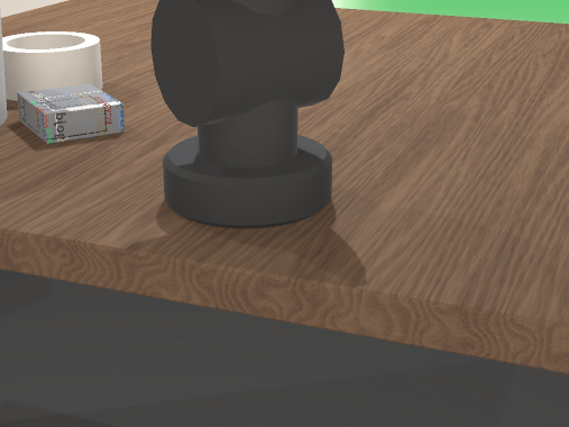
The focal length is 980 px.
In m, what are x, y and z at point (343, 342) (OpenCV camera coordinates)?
(0.141, 0.304, 2.350)

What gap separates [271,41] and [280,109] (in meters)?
0.05

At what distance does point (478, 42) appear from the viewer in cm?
121.3

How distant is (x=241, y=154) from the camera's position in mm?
649

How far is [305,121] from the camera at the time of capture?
0.88 metres

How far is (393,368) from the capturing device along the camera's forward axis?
2.24m

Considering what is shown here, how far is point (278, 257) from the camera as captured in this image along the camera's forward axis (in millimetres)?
602

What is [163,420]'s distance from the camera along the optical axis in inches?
80.59

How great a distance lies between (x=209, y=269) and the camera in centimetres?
59.5

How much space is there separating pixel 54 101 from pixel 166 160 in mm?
216

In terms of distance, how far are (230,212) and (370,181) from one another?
138mm

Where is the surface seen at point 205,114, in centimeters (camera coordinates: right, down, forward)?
(-5.0, -6.3, 62.2)

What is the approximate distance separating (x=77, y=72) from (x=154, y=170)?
240 mm

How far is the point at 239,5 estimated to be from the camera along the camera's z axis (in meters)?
0.61

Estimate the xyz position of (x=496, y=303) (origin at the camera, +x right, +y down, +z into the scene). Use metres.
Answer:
(0.117, 0.050, 0.544)

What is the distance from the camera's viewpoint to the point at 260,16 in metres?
0.62
